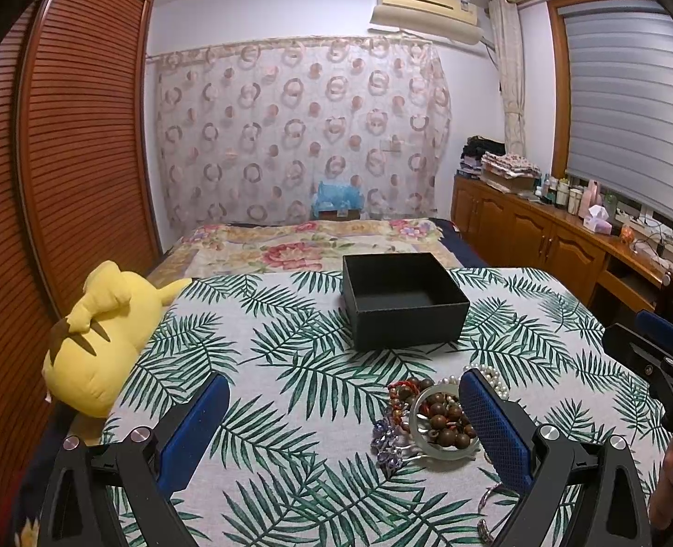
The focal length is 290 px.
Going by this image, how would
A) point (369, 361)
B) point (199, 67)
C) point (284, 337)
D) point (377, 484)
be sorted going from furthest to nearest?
point (199, 67) > point (284, 337) > point (369, 361) > point (377, 484)

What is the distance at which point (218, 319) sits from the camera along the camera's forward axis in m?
0.354

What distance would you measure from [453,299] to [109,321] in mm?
679

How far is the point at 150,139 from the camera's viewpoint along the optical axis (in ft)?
5.626

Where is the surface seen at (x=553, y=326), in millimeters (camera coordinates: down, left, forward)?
(72, -317, 324)

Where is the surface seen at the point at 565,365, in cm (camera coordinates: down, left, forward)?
(10.9, -28.7, 25.7)

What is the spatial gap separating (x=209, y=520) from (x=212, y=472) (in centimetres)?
4.5

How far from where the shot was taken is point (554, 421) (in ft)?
0.642

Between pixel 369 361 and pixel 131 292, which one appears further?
pixel 131 292

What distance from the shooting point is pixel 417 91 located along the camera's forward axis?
5.974 feet

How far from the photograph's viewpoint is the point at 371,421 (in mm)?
226

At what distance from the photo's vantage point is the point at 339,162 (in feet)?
6.819

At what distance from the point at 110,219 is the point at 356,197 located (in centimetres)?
168.9

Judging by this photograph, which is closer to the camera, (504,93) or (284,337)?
(284,337)

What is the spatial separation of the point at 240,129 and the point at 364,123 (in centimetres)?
92.0

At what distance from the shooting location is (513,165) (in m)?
1.450

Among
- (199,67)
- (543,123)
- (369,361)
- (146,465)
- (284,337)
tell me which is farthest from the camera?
(199,67)

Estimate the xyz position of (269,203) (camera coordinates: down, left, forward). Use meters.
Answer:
(-0.546, 0.524, 2.134)

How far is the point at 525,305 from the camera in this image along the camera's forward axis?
372 millimetres

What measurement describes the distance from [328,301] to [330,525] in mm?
284

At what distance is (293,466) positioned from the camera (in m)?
0.188

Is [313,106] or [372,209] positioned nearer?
[313,106]

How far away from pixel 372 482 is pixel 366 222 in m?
1.435
